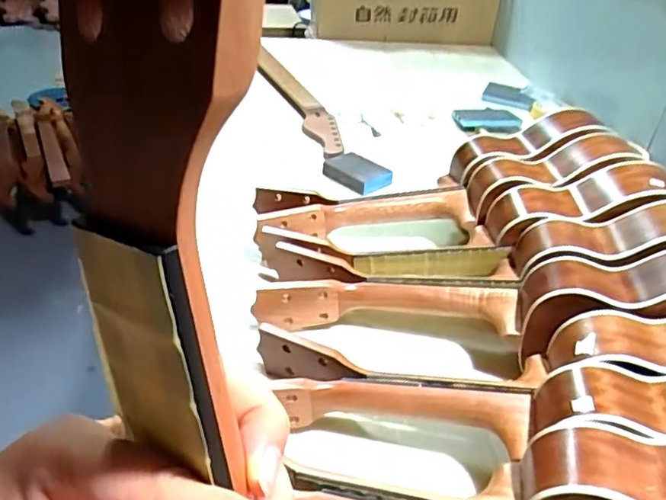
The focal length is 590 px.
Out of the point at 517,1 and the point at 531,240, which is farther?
the point at 517,1

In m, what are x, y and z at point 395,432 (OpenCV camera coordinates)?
(0.061, 0.180, 0.585)

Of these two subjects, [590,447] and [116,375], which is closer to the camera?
[116,375]

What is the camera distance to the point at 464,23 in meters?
1.54

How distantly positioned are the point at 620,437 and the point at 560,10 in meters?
1.17

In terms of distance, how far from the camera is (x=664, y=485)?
1.309 ft

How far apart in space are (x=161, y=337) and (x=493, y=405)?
43.8 centimetres

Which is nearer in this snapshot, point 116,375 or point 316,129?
point 116,375

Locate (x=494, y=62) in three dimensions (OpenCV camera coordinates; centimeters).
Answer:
(39.0, -45.3, 142.9)

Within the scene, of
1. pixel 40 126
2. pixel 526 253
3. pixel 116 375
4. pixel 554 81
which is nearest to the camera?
pixel 116 375

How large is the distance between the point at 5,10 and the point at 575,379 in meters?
1.69

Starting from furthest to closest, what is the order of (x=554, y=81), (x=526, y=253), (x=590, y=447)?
(x=554, y=81), (x=526, y=253), (x=590, y=447)

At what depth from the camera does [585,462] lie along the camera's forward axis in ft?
1.35

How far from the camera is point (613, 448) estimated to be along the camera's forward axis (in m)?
0.42

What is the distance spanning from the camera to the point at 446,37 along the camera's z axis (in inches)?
62.34

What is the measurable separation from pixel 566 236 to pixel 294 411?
339 mm

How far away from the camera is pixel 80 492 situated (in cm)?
14.8

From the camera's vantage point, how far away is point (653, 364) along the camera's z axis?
486 mm

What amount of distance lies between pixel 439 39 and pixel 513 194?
40.13 inches

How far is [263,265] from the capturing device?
2.526ft

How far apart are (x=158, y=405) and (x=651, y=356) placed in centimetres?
47.3

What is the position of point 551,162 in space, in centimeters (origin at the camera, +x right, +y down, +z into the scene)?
(27.8, -11.1, 75.5)

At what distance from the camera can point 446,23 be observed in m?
1.55
